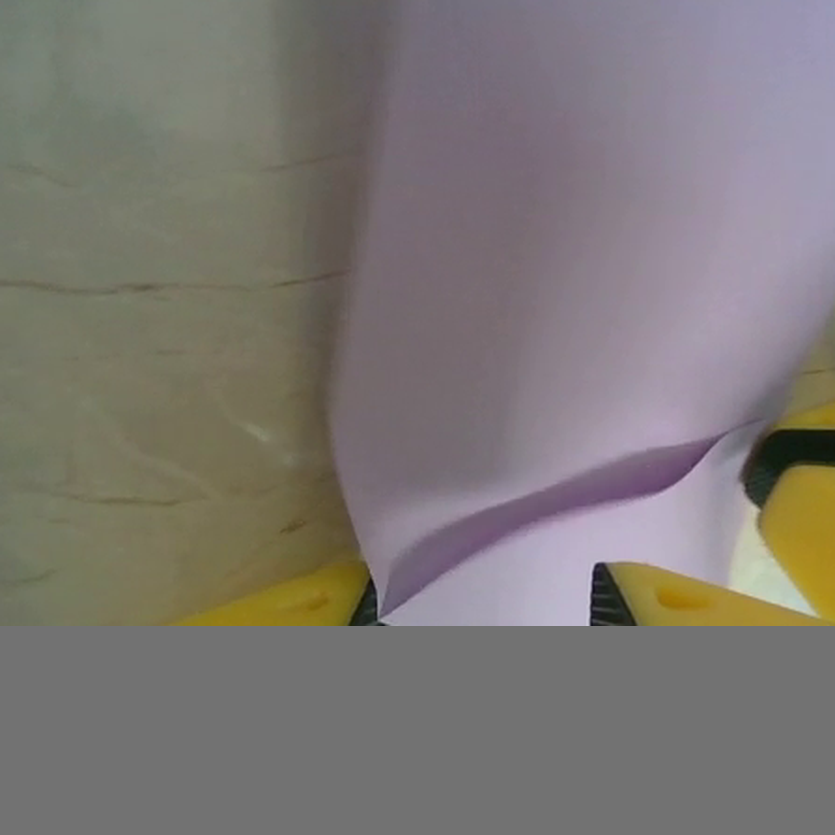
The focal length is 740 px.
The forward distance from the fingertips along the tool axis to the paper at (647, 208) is 25 mm.
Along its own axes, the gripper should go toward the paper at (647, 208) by 20 mm to the right and 43 mm up.
